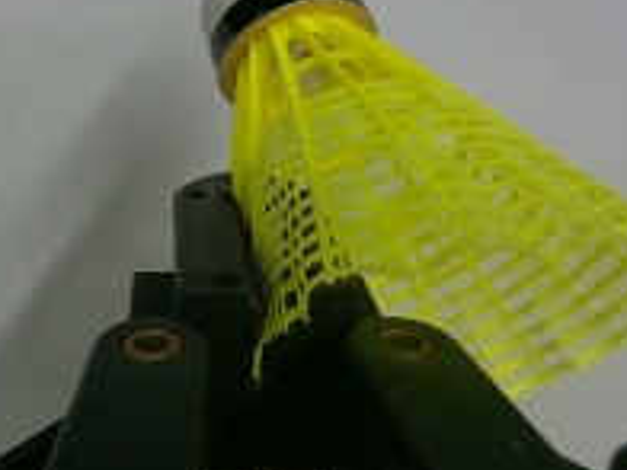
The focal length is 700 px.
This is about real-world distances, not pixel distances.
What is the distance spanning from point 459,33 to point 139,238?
0.10m

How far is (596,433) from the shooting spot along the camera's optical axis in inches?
6.51

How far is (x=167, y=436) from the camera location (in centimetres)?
6.0

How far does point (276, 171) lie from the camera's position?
0.09 meters

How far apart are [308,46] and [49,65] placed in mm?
99

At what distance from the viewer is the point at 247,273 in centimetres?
8.4

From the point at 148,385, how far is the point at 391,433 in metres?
0.02

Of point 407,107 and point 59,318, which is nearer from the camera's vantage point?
point 407,107

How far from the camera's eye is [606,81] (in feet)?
0.63

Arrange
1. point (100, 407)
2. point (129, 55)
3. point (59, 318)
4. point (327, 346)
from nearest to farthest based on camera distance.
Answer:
point (100, 407)
point (327, 346)
point (59, 318)
point (129, 55)

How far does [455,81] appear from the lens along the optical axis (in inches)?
7.24

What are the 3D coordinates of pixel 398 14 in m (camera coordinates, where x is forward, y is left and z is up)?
(0.186, -0.021, 0.057)

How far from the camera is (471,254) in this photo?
9.0cm

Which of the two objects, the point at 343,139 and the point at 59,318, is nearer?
the point at 343,139

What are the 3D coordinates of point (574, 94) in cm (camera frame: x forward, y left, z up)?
(18.9, -6.4, 3.6)

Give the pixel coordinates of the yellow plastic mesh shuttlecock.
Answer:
[427, 212]

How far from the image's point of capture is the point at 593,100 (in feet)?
0.62
